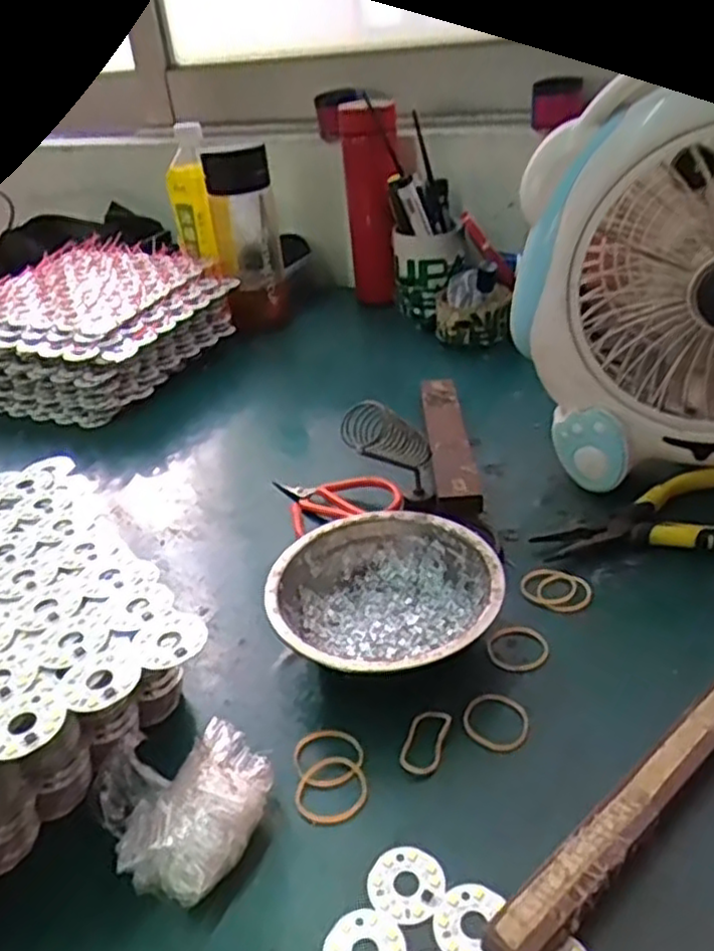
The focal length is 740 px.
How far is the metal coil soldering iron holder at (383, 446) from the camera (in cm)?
47.1
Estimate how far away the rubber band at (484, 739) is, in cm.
36.7
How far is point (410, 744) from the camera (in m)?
0.355
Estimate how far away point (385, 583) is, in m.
0.393
